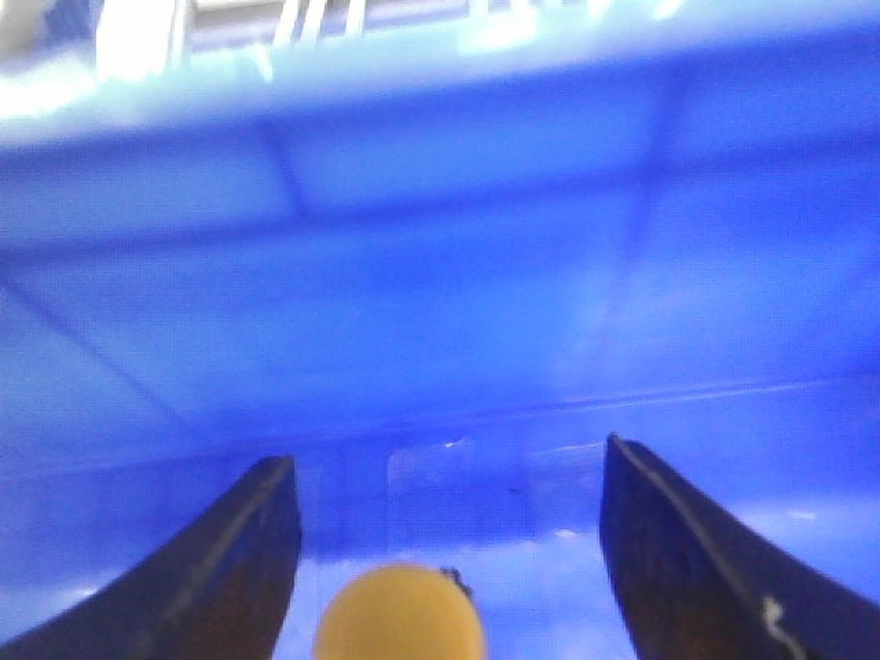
1. How far forward is the yellow button at (402, 611), measured from the fingertips along where the gripper points, in millimeters?
around 31 millimeters
2. In the left-right direction, how far is the yellow button at (402, 611) from the fingers, in millimeters?
left 11 millimeters
3. From the end effector's own viewpoint, up or down to point at the yellow button at (402, 611)?
down
